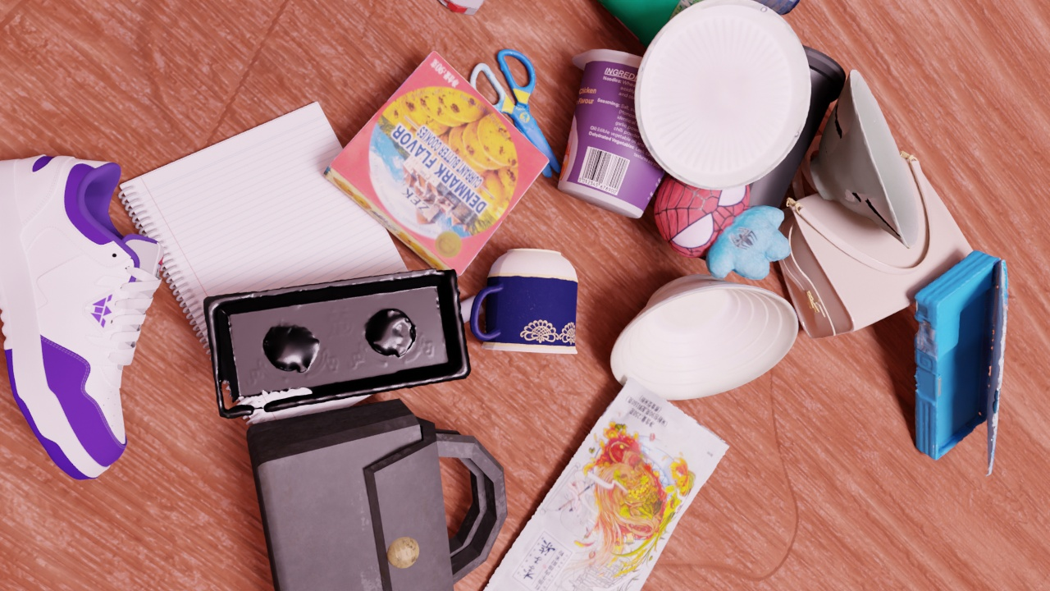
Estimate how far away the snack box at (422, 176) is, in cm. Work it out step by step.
Edge pixels: (376, 112), (502, 222)
Actual span ≈ 14.7 cm
Span in pixels = sqrt((502 - 376)^2 + (222 - 112)^2) = 167 px
Focal length ≈ 750 px
Depth = focal length * actual span / span in pixels = 750 * 14.7 / 167 = 66.0 cm
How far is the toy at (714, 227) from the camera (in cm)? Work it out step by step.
Edge pixels: (655, 218), (783, 218)
Actual span ≈ 11.5 cm
Span in pixels = 783 - 655 = 128 px
Depth = focal length * actual span / span in pixels = 750 * 11.5 / 128 = 67.4 cm
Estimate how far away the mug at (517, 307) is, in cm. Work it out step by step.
Edge pixels: (471, 301), (577, 301)
Actual span ≈ 9.4 cm
Span in pixels = 577 - 471 = 106 px
Depth = focal length * actual span / span in pixels = 750 * 9.4 / 106 = 66.5 cm
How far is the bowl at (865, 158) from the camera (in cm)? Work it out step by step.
Edge pixels: (842, 88), (914, 243)
Actual span ≈ 16.4 cm
Span in pixels = sqrt((914 - 842)^2 + (243 - 88)^2) = 171 px
Depth = focal length * actual span / span in pixels = 750 * 16.4 / 171 = 71.9 cm
